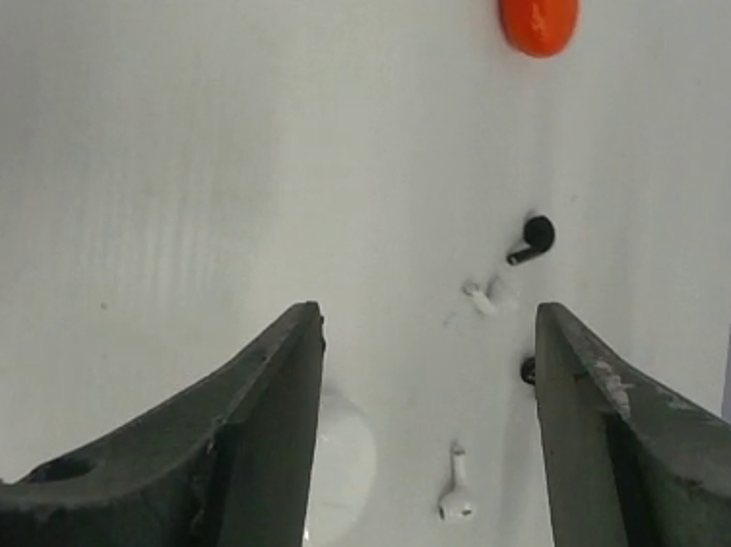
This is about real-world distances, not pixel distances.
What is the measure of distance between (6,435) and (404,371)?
0.152 metres

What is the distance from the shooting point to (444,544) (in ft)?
1.120

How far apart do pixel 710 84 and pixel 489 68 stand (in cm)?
34.2

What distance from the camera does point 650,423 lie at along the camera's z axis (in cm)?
8.7

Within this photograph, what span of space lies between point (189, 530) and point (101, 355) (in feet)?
0.454

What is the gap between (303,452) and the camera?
125 mm

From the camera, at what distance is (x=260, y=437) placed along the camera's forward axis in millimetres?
95

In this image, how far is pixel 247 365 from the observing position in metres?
0.111

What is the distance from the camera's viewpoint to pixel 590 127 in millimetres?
404

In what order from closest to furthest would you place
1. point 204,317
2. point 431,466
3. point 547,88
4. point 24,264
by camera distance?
point 24,264, point 204,317, point 431,466, point 547,88

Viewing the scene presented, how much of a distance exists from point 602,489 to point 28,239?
0.463 ft

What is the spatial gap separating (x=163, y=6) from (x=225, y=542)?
0.155 meters

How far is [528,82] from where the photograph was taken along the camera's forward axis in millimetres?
344

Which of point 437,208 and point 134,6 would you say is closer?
point 134,6

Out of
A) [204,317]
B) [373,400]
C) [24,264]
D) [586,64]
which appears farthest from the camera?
[586,64]

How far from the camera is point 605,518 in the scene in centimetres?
9.0

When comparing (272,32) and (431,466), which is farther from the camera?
(431,466)

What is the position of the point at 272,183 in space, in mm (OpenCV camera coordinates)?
(-28, -28, 233)

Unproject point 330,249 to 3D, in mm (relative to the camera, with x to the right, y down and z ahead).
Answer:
(-11, -8, 256)

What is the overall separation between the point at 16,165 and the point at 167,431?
0.357 feet

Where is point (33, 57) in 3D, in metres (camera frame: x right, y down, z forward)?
(-0.074, -0.048, 0.173)

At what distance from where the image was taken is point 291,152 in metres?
0.236

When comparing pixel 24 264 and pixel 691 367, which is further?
pixel 691 367
